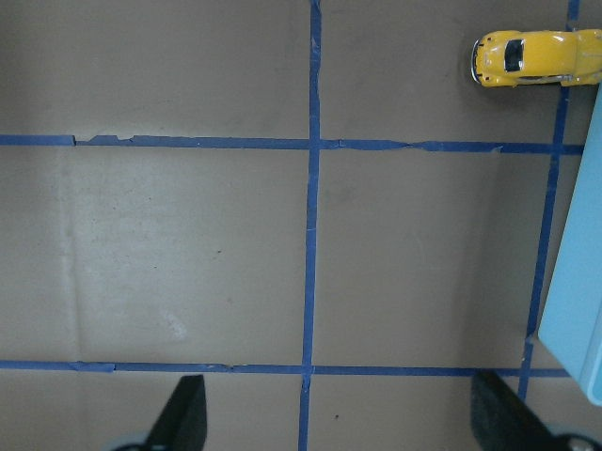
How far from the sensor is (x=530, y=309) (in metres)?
0.460

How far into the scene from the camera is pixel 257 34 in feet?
1.318

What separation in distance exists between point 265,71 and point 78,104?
180mm

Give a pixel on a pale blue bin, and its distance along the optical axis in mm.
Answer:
(576,283), 406 mm

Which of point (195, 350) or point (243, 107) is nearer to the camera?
point (243, 107)

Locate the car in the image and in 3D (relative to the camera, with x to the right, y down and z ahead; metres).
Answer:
(531, 58), at (0.196, -0.143, 0.373)

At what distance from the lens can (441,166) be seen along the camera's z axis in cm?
42.9

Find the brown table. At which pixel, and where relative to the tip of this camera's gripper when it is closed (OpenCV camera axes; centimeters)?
[180,244], offset (-13.6, -3.8, 28.4)

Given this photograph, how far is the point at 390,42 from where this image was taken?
1.327 ft

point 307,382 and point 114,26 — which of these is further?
point 307,382

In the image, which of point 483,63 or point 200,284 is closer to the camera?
point 483,63

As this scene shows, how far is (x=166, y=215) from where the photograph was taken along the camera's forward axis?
0.437m

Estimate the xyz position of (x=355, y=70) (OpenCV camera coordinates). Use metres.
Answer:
(0.049, -0.145, 0.409)

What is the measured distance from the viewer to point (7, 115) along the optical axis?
0.415 meters

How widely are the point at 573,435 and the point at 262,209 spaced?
434 mm

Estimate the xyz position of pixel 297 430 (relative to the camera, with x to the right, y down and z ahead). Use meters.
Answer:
(-0.006, 0.230, 0.490)

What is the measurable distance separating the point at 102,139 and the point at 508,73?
37.9 cm

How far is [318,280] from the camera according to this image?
1.484 feet

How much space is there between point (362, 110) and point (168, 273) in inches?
10.00

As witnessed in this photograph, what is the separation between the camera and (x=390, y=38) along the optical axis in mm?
404
